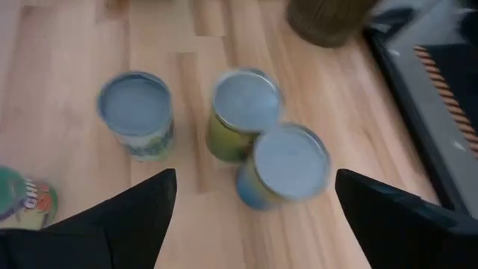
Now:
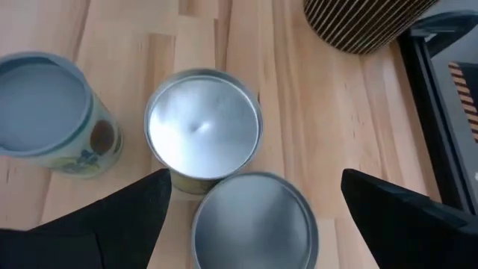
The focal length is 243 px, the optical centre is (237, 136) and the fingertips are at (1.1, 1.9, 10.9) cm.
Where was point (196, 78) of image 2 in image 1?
[236, 75]
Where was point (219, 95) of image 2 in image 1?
[251, 84]
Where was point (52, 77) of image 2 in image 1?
[143, 87]
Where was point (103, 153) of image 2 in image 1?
[170, 138]
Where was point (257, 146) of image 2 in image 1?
[279, 111]
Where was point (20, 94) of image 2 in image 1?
[126, 99]
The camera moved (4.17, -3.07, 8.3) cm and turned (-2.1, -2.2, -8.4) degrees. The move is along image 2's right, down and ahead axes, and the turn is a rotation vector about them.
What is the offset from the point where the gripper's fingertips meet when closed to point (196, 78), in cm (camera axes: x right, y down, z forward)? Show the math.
Match in image 1: (236, 75)
Lens distortion: small
Corrected for the turn = (236, 75) rotated by (2.1, 2.2, 8.4) degrees = (255, 67)
Shift in x = 255 − 196 = 59 px
Pixels from centre = 255 − 237 = 18 px
Depth = (focal length × move right − pixels from centre × move ahead) / shift = (243 × 4.17 − 18 × 8.3) / 59 = (1013.31 − 149.4) / 59 = 863.91 / 59 = 14.6 cm
Right of the camera = (x − centre x) × depth / focal length = (196 − 237) × 14.6 / 243 = -2.5 cm
Down from the camera = (y − centre y) × depth / focal length = (78 − 136) × 14.6 / 243 = -3.5 cm
Offset = (right, down, depth) − fingertips = (-2.5, -3.5, 14.6) − (1.1, 1.9, 10.9) = (-3.6, -5.4, 3.7) cm
Would closing now pinch that exact spot? no
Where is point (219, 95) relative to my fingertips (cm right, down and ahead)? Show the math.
Match in image 1: (251, 84)
Lens distortion: small
Corrected for the turn = (251, 84) rotated by (2.1, 2.2, 8.4) degrees = (269, 78)
Shift in x = 269 − 219 = 50 px
Pixels from centre = 269 − 237 = 32 px
Depth = (focal length × move right − pixels from centre × move ahead) / shift = (243 × 4.17 − 32 × 8.3) / 50 = (1013.31 − 265.6) / 50 = 747.71 / 50 = 15.0 cm
Right of the camera = (x − centre x) × depth / focal length = (219 − 237) × 15.0 / 243 = -1.1 cm
Down from the camera = (y − centre y) × depth / focal length = (95 − 136) × 15.0 / 243 = -2.5 cm
Offset = (right, down, depth) − fingertips = (-1.1, -2.5, 15.0) − (1.1, 1.9, 10.9) = (-2.2, -4.4, 4.1) cm
Would closing now pinch that exact spot? no
